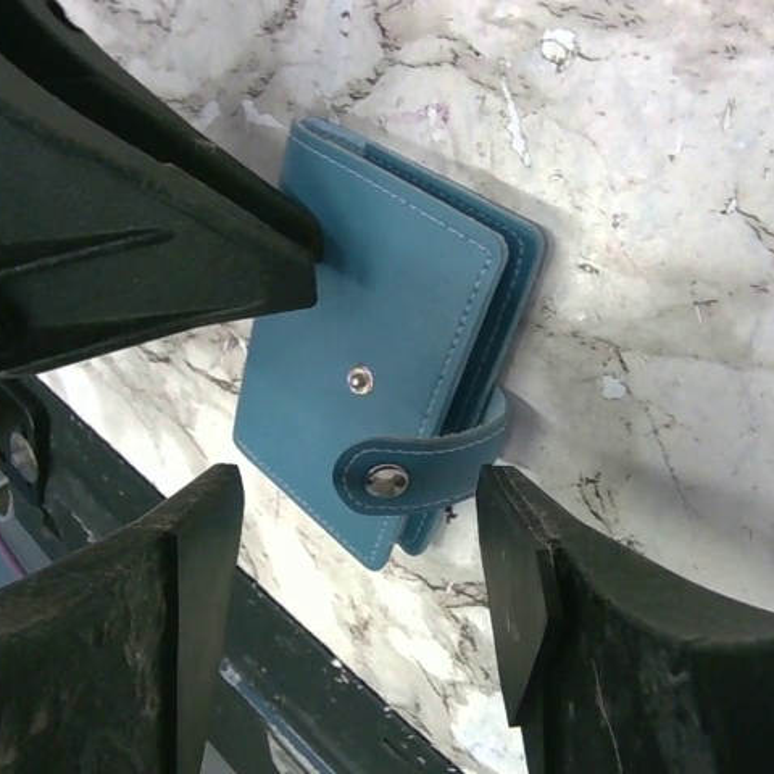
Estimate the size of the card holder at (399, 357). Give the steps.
Actual size: about 10.7 cm
Opposite edges: (339, 543), (423, 167)
Apparent size = sqrt((423 - 339)^2 + (543 - 167)^2) = 385 px
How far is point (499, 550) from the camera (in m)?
0.124
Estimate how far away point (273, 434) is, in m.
0.214
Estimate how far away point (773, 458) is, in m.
0.140
